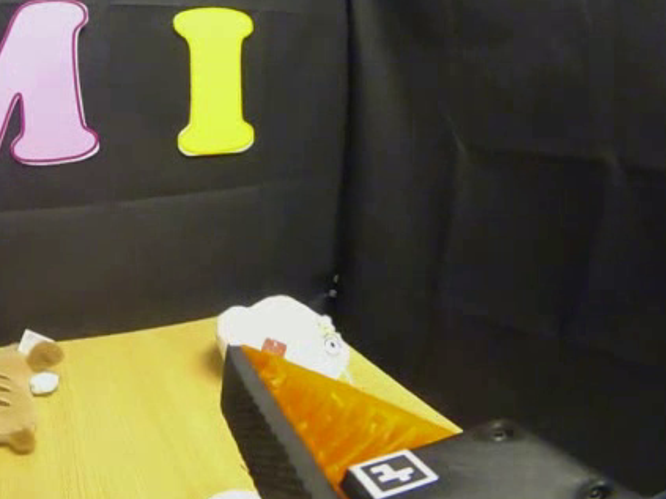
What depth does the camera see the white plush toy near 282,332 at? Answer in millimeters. ~636mm
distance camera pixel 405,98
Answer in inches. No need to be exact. ~40in
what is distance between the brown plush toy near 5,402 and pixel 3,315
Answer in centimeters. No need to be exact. ~35cm
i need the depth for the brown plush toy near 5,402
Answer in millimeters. ~502mm
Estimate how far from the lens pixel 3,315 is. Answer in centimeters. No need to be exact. ~77cm
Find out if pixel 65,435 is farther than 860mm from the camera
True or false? false
